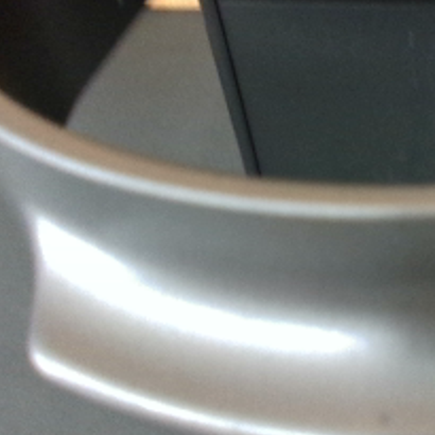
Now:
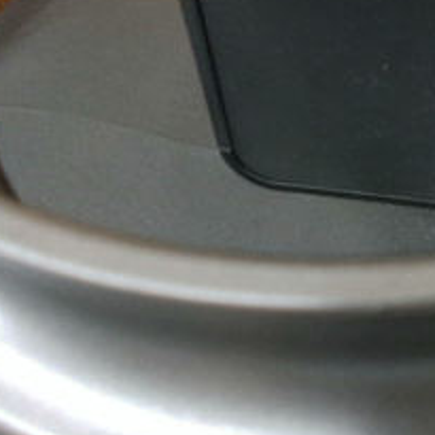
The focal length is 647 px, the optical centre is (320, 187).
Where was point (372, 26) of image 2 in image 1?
[390, 146]
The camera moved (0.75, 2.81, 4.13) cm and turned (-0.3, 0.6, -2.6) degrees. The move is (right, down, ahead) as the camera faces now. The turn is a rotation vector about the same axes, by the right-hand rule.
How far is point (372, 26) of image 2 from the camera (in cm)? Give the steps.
Match in image 1: (390, 146)
Lens distortion: small
With the camera's turn undone = (390, 146) rotated by (0.3, -0.6, 2.6) degrees = (385, 146)
Shift in y = 146 - 26 = 120 px
Pixels from centre = 146 - 187 = -41 px
Depth = (focal length * move down - pixels from centre * move ahead) / shift = (647 * 2.81 - (-41) * 4.13) / 120 = (1818.07 - (-169.33)) / 120 = 1987.4 / 120 = 16.6 cm
